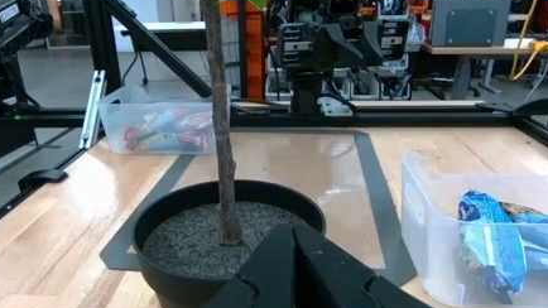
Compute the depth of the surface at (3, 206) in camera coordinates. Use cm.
47.3 centimetres
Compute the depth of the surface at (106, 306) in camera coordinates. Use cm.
31.4 centimetres
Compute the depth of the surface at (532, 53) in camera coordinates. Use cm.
199.4 centimetres
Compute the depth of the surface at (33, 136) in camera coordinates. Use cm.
297.5 centimetres
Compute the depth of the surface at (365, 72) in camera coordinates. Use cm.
240.4 centimetres
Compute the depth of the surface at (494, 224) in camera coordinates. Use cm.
28.7 centimetres
